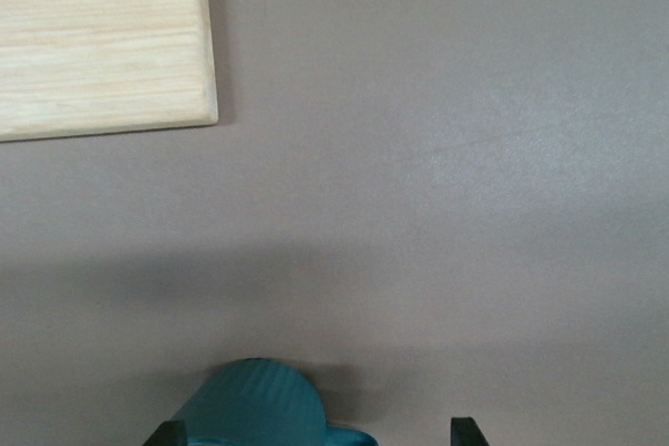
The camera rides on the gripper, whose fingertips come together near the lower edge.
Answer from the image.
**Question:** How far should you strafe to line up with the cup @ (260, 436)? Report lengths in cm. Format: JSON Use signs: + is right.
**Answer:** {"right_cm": -2.5}

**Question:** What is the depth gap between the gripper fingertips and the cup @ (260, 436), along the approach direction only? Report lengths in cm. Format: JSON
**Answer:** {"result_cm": 1.3}

